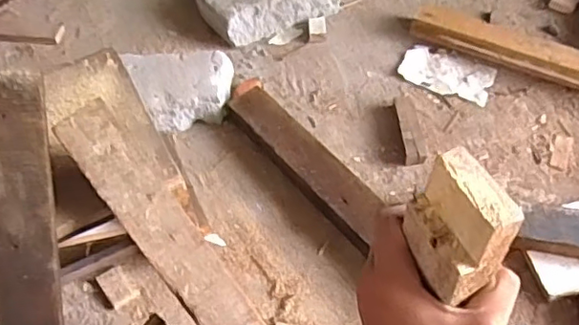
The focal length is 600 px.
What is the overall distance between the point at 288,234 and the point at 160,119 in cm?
26.8

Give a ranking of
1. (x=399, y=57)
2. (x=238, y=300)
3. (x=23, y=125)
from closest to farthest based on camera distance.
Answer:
1. (x=23, y=125)
2. (x=238, y=300)
3. (x=399, y=57)

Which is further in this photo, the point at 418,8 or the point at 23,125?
the point at 418,8

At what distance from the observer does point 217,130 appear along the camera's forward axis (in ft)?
3.069

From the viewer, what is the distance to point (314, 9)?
1.039m

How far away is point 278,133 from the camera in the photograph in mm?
883

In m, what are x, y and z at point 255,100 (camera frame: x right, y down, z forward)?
(-0.052, -0.095, 0.917)

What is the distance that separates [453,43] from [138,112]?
0.559 metres

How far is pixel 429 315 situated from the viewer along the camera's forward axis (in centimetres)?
34.7

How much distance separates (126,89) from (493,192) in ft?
1.693

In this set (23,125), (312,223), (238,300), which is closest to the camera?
(23,125)

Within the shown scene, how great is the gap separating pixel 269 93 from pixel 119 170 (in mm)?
422

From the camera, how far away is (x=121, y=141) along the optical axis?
602 millimetres

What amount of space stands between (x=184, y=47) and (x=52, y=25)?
25.0 cm

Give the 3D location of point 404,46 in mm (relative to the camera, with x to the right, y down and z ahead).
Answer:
(197, -199, 1019)

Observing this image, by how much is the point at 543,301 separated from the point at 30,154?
636 millimetres

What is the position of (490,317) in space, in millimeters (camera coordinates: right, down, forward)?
(115, 89, 341)

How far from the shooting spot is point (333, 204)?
0.818 meters

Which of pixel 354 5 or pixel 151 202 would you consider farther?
pixel 354 5

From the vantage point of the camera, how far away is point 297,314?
776 millimetres

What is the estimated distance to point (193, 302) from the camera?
60.8 centimetres

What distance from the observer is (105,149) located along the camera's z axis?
596 mm

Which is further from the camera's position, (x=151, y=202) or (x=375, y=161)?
(x=375, y=161)
